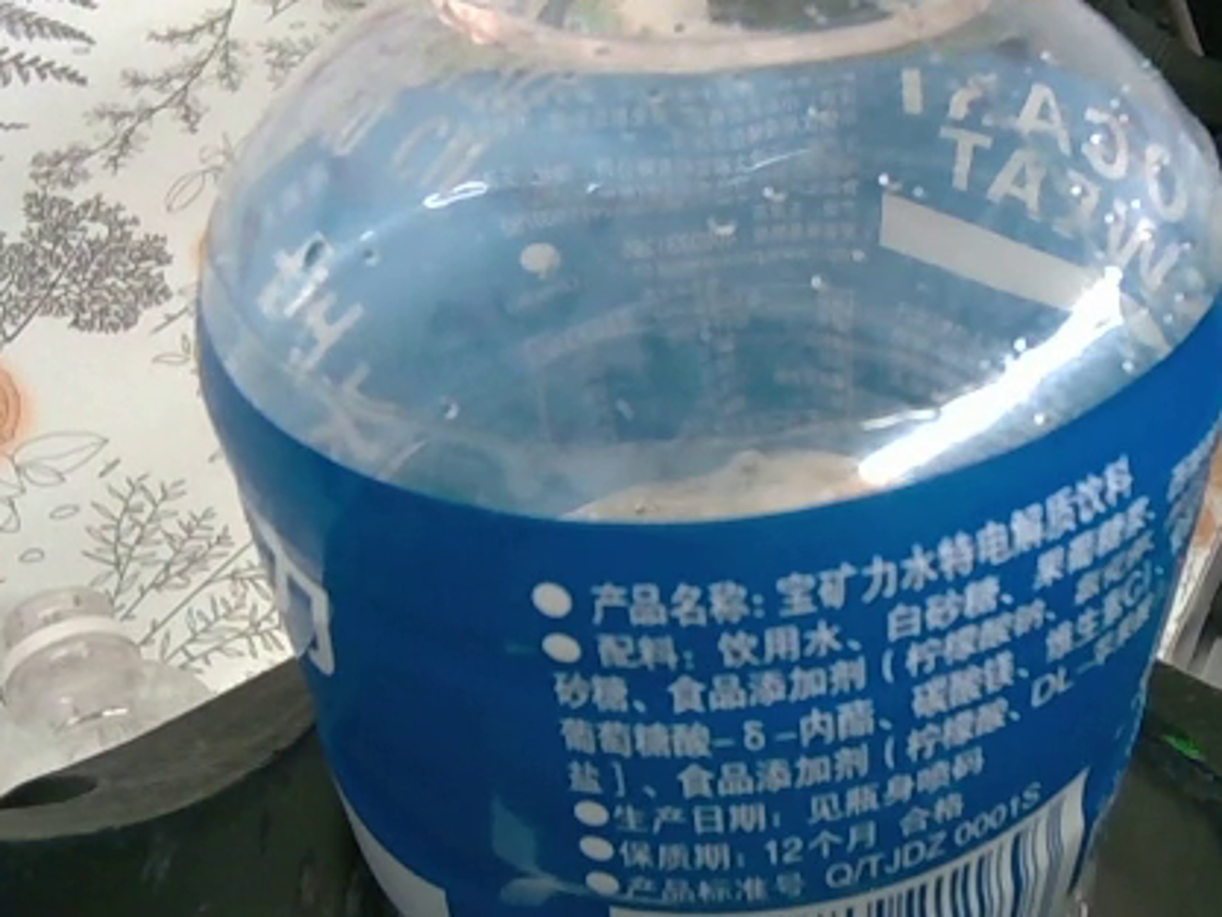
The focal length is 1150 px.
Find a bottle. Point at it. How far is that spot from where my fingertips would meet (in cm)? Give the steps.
Where the fingertips would meet: at (740, 578), depth ≈ 14.9 cm
Bottle: at (725, 285), depth ≈ 6.1 cm
Forward = object depth − fingertip depth = 6.1 − 14.9 = -8.8 cm
Right of the fingertips ≈ -0.2 cm
Down from the fingertips ≈ -2.7 cm
Total distance = √(forward² + right² + down²) = √((-8.8)² + (-0.2)² + (-2.7)²) = 9.2 cm
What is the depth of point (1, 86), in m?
0.400
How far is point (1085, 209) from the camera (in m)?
0.064
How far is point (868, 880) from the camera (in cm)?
6.9
